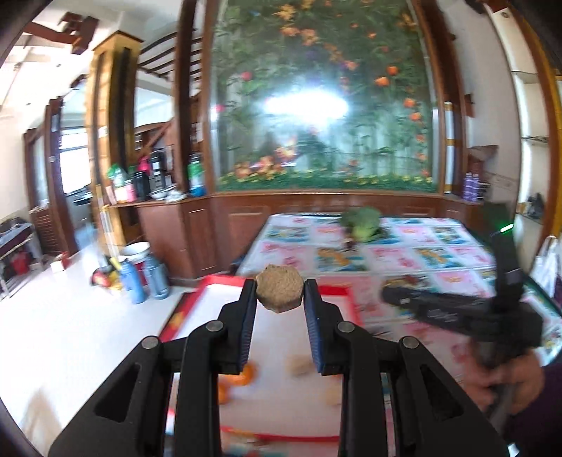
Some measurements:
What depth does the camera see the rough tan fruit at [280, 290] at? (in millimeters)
about 114 mm
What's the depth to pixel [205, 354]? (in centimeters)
about 6.0 cm
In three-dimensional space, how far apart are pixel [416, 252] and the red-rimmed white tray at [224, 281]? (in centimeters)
about 48.1 cm
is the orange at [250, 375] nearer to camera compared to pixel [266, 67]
yes
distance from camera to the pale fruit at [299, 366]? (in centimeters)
about 20.5 cm
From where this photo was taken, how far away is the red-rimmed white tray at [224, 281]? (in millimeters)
about 371 mm
